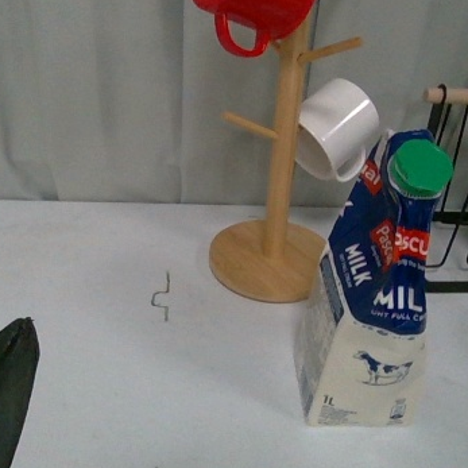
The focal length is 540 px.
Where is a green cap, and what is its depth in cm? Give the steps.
Location: (421, 167)
Endpoints: (395, 152), (445, 185)
Apparent size = √((445 - 395)² + (185 - 152)²) = 60 px
Actual size ≈ 3.0 cm
Distance from the camera = focal length · actual size / apparent size = 540 · 3.0 / 60 = 27.0 cm
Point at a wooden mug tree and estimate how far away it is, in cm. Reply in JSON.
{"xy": [262, 259], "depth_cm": 52.4}
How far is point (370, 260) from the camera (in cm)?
33.3
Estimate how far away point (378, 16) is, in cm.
47.9
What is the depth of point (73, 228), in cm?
59.3
